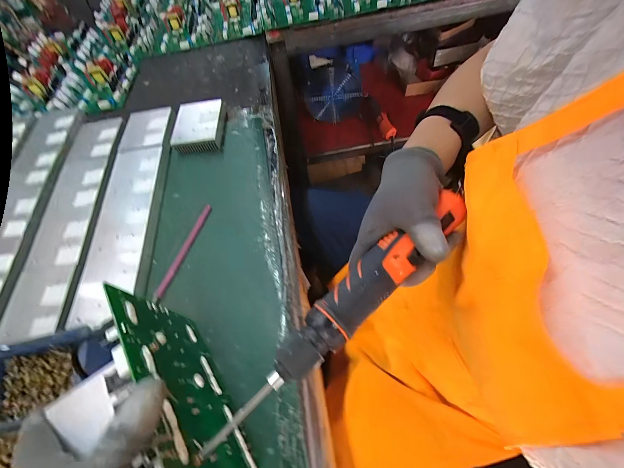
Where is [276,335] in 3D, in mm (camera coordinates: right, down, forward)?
(-46, 130, 359)

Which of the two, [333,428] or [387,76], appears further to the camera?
[387,76]

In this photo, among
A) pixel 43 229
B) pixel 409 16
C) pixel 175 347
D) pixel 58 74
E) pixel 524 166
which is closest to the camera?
pixel 524 166

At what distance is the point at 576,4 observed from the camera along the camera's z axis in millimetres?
224

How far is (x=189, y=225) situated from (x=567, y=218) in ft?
1.512

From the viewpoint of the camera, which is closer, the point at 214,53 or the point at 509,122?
the point at 509,122

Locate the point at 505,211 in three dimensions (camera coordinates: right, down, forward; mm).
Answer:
(162, -19, 235)

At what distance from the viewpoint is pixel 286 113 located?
1.005 meters

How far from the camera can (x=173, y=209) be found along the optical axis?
47.6 cm

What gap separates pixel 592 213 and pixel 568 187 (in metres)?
0.024

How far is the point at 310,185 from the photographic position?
137.6 cm

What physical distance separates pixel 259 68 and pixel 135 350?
23.68 inches

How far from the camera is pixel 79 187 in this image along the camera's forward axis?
0.485m

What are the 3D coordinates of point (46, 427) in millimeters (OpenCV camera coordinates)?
(-198, 144, 210)

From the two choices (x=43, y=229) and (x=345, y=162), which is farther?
(x=345, y=162)

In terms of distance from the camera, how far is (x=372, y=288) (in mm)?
238

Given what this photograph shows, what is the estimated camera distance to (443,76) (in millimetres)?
1033

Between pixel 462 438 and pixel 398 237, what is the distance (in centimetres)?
33.2

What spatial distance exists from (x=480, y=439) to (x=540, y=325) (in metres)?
0.285

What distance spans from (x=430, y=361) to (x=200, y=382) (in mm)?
295

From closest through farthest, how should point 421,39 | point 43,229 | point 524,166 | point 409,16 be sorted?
1. point 524,166
2. point 43,229
3. point 409,16
4. point 421,39

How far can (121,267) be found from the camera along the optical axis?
1.317ft

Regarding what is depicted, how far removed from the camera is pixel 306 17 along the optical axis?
670mm
